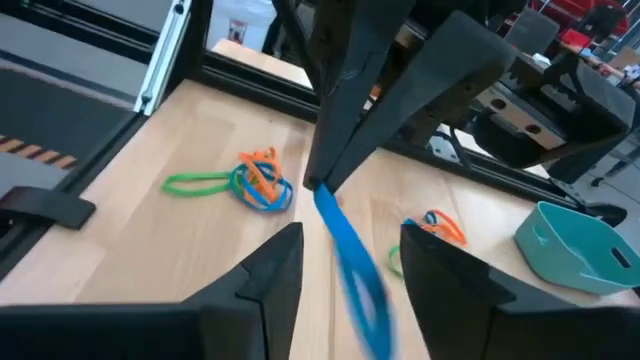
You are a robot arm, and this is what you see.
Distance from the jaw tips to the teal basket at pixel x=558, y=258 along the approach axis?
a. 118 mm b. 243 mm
b
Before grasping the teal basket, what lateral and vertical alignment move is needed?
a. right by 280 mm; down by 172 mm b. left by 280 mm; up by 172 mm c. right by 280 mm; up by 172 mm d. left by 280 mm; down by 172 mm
a
